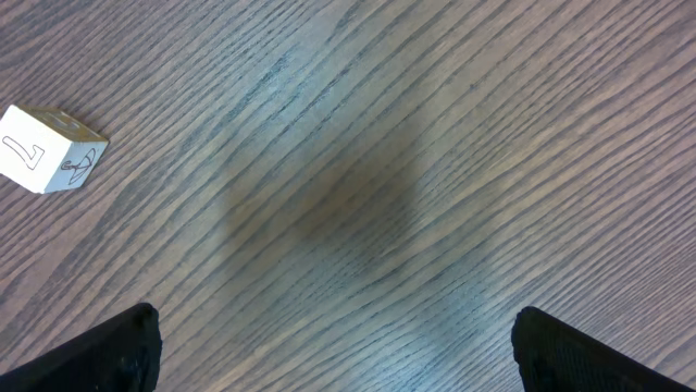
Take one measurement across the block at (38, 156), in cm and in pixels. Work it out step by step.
Real size ~ 4.1 cm
Endpoints: (21, 184), (66, 113)
Size in the image = sqrt((66 - 21)**2 + (184 - 113)**2) = 84 px
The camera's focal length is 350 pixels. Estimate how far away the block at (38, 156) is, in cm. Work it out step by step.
Depth = focal length * real size / size in the image = 350 * 4.1 / 84 = 17.1 cm
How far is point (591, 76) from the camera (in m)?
0.196
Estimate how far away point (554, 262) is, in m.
0.212
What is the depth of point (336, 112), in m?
0.192
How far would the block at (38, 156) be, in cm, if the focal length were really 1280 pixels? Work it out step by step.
Depth = focal length * real size / size in the image = 1280 * 4.1 / 84 = 62.5 cm
